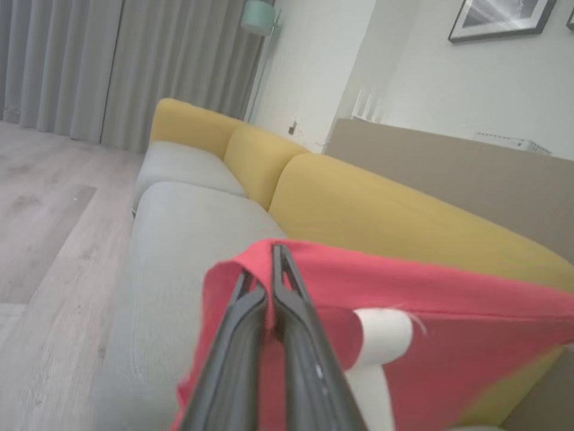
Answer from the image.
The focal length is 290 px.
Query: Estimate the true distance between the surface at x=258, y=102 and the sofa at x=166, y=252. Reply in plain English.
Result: Approximately 2.65 meters.
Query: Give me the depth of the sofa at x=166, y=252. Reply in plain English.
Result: The depth is 0.74 meters.
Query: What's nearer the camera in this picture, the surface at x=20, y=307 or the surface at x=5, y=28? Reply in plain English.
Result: That would be the surface at x=20, y=307.
